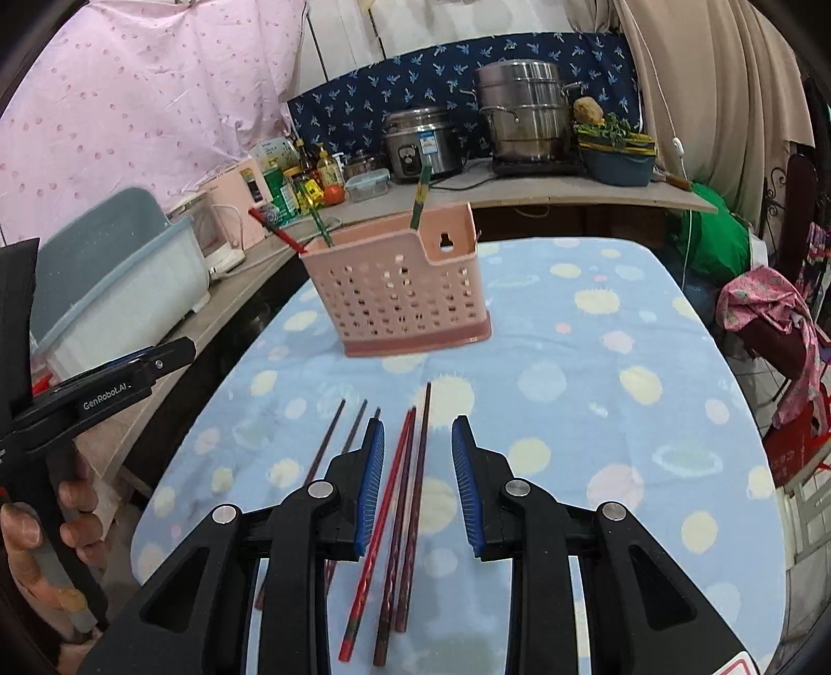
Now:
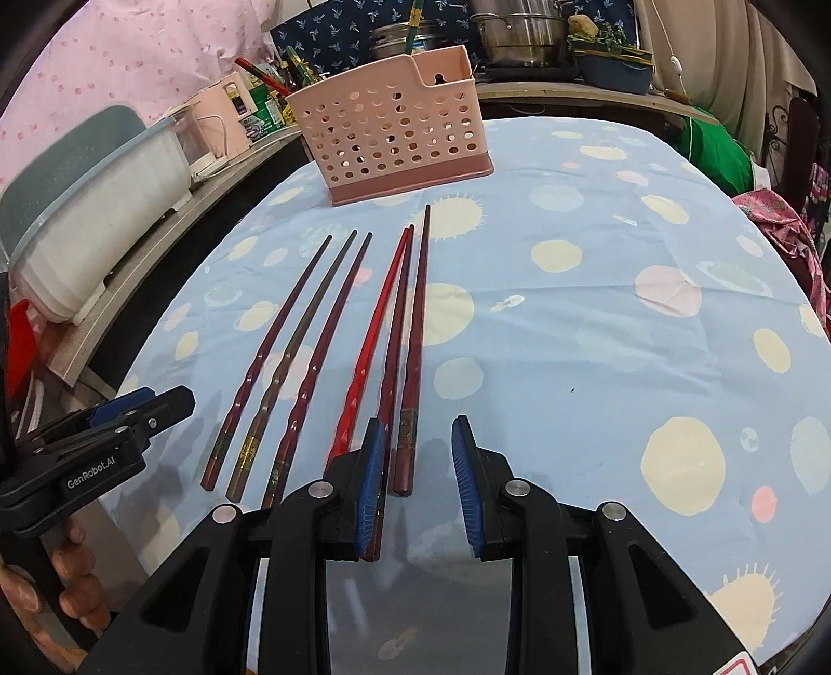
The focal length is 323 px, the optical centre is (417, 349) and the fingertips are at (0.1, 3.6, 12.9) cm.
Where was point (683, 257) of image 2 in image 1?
[640, 449]
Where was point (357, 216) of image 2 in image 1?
[367, 379]
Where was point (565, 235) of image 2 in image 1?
[541, 432]
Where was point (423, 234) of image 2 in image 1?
[423, 420]
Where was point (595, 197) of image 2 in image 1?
[577, 379]
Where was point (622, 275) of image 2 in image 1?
[579, 479]
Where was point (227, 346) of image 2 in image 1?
[262, 495]
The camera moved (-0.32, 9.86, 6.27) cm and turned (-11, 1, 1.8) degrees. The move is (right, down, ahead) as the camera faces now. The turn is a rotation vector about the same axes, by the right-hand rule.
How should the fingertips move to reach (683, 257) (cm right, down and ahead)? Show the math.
Match in image 1: (640, 449)
Lens distortion: too large to triangulate
Estimated depth ≈ 16.0 cm
Right of the camera ≈ 18.4 cm
Down from the camera ≈ -6.3 cm
Offset = (right, down, depth) - fingertips = (18.4, -6.3, 16.0) - (0.1, 3.6, 12.9) = (18.3, -9.9, 3.1) cm
Is that point where the fingertips would close? no
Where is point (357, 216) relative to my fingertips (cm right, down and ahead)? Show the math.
Match in image 1: (367, 379)
Lens distortion: too large to triangulate
Estimated depth ≈ 29.8 cm
Right of the camera ≈ -6.0 cm
Down from the camera ≈ -13.2 cm
Offset = (right, down, depth) - fingertips = (-6.0, -13.2, 29.8) - (0.1, 3.6, 12.9) = (-6.1, -16.8, 16.9) cm
Is that point where the fingertips would close? no
